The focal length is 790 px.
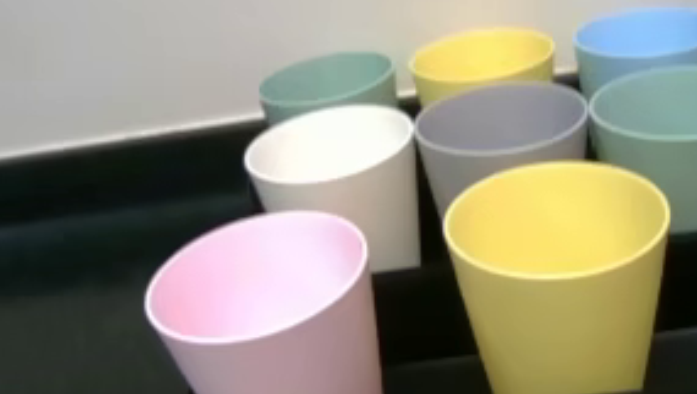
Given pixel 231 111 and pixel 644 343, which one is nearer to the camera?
pixel 644 343

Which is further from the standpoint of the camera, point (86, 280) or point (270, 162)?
point (86, 280)

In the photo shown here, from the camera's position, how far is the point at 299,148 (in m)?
0.420

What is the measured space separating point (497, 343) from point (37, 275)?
0.353m

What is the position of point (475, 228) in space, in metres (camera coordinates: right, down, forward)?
(0.050, 0.013, 0.306)

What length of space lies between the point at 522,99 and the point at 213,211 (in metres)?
0.254

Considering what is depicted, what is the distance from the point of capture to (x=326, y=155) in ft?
1.381

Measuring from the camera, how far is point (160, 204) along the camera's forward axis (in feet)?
1.928

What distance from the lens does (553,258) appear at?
1.050 ft

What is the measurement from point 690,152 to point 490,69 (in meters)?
0.190

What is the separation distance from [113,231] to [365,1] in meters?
0.232

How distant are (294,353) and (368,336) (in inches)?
1.52

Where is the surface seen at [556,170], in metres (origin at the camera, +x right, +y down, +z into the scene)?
(0.083, -0.011, 0.309)

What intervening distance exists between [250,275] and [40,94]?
0.334 meters

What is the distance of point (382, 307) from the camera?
35.1 centimetres

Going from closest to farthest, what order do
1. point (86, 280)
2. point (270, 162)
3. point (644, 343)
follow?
1. point (644, 343)
2. point (270, 162)
3. point (86, 280)

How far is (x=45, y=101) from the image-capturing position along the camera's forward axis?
586 millimetres

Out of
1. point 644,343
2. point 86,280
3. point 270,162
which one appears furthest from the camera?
point 86,280

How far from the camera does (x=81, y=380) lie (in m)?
0.418

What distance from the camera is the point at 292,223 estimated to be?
1.023 ft

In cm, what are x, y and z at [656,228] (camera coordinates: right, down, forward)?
(11.1, 1.1, 27.6)

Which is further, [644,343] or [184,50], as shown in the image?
[184,50]

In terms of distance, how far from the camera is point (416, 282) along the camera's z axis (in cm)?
34.4
